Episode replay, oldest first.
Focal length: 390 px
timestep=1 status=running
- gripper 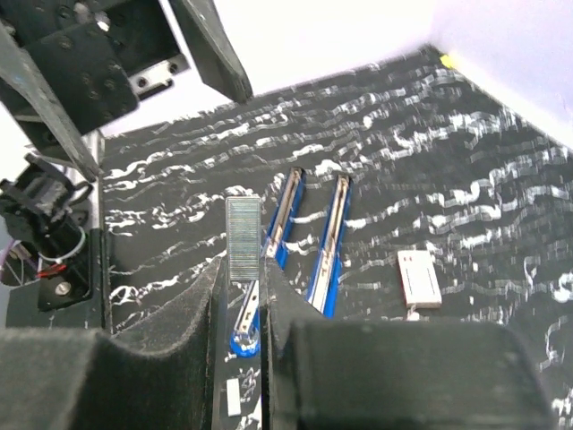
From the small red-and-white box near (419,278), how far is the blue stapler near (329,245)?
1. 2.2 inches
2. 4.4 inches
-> 2
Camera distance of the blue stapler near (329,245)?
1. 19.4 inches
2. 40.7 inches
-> 1
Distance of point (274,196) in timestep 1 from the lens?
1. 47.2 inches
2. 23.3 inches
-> 2
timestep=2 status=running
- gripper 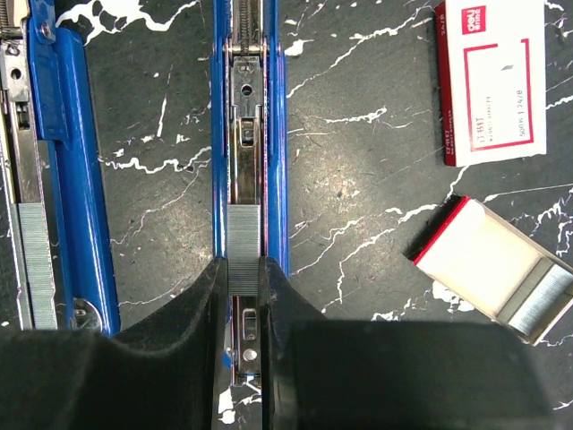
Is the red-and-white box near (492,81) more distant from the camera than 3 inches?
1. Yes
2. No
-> 1
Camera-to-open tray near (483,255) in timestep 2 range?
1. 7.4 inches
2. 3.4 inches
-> 1
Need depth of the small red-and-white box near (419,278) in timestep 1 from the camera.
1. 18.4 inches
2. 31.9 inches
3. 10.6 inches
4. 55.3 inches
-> 1
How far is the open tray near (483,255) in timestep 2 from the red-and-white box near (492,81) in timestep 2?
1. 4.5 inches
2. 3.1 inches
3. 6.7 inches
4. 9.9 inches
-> 2
